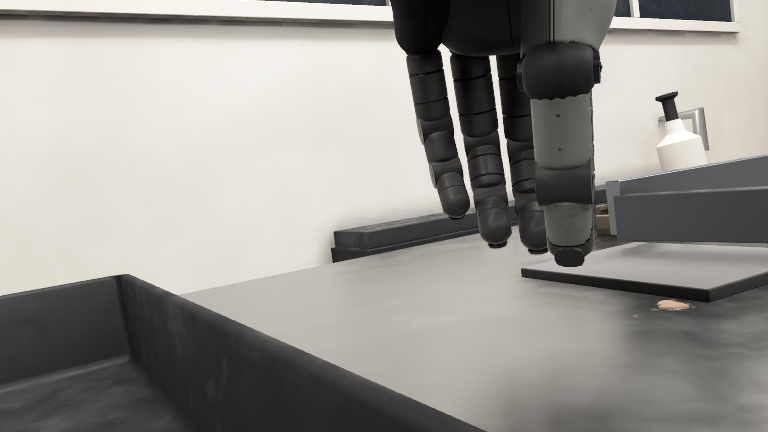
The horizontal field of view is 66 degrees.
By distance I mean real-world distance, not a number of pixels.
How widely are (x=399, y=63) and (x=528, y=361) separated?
0.952 meters

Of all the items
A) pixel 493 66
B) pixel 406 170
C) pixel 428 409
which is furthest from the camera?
pixel 493 66

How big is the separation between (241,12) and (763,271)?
87.2 cm

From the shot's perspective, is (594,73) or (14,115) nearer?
(594,73)

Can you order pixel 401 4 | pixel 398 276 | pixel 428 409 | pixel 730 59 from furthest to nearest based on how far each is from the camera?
pixel 730 59 > pixel 398 276 > pixel 401 4 > pixel 428 409

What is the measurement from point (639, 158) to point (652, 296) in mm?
1263

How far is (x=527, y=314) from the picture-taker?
17.42 inches

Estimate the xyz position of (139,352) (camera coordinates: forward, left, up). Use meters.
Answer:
(0.394, 0.161, -0.090)

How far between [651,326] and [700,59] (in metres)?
1.657

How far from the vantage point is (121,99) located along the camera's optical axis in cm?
93.5

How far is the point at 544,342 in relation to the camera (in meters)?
0.369

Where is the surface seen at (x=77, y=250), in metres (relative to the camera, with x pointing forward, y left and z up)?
(0.900, 0.462, -0.052)

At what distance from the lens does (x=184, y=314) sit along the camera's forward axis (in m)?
0.255

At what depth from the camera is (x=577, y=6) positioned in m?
0.307

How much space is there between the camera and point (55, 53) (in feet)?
2.918

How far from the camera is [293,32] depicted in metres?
1.087

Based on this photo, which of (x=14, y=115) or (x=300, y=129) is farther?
(x=300, y=129)

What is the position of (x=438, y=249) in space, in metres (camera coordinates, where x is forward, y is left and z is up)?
(0.889, -0.081, -0.050)

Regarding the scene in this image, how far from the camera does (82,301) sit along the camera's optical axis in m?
0.413

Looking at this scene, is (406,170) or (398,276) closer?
(398,276)

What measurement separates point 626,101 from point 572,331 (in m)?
1.347

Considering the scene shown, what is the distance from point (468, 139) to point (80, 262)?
697mm

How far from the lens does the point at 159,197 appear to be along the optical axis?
0.962 metres
